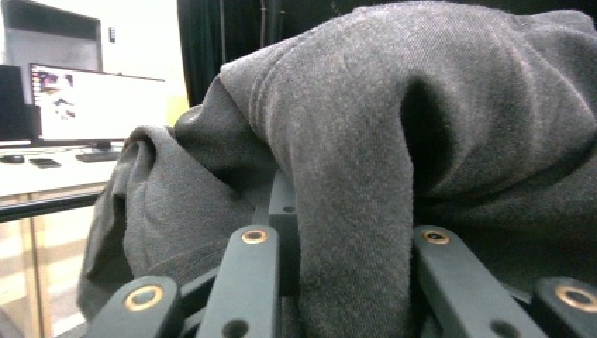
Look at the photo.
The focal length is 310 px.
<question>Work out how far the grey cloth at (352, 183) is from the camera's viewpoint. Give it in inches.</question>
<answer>2.7 inches</answer>
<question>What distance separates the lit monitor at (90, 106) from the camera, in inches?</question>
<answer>61.3 inches</answer>
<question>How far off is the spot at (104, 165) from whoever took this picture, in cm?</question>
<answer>142.5 centimetres</answer>
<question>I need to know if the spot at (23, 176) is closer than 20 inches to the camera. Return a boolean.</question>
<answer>false</answer>
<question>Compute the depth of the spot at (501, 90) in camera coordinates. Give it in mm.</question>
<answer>74 millimetres</answer>
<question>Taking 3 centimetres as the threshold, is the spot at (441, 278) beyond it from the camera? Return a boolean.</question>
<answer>true</answer>
